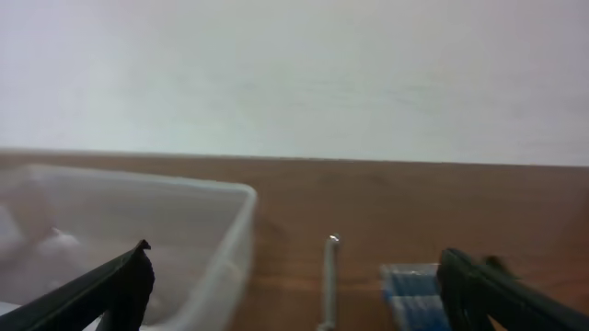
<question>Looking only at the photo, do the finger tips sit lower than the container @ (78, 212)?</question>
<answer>yes</answer>
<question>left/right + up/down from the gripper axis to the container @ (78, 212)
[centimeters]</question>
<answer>left: 28 and down: 15</answer>
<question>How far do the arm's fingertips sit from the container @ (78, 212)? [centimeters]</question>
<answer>41</answer>
